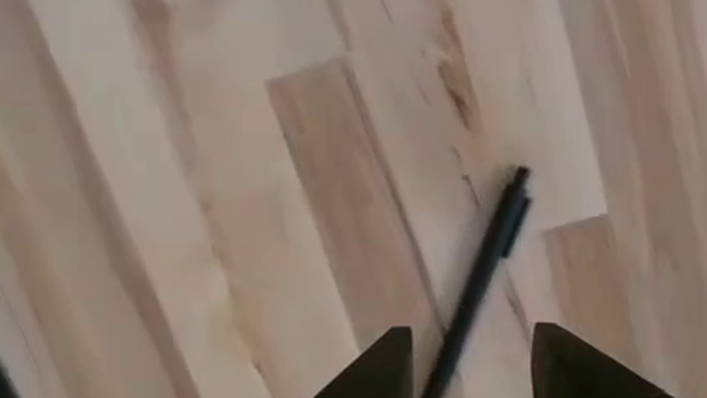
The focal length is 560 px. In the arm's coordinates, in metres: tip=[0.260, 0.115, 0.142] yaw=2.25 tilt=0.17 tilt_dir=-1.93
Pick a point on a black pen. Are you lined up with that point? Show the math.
Black pen: at (512, 210)
Spot straight below the gripper: (467, 221)
Gap right in the picture ≈ 0.020 m
Gap up in the picture ≈ 0.006 m
Picture right, in the arm's axes = (cos(yaw), sin(yaw)) = (cos(2.25), sin(2.25)) = (-0.628, 0.778)
Picture up, in the arm's axes = (-sin(yaw), cos(yaw)) = (-0.778, -0.628)
Move = gap right × picture right + gap up × picture up = 0.020 × (-0.628, 0.778) + 0.006 × (-0.778, -0.628) = (-0.017, 0.012) m
New position = tip + move = (0.260, 0.115) + (-0.017, 0.012) = (0.243, 0.127) m
Distance to move = √((-0.017)² + 0.012²) = 0.021 m
Lined up (within 0.02 m)? 0.021 ≥ 0.02, so no
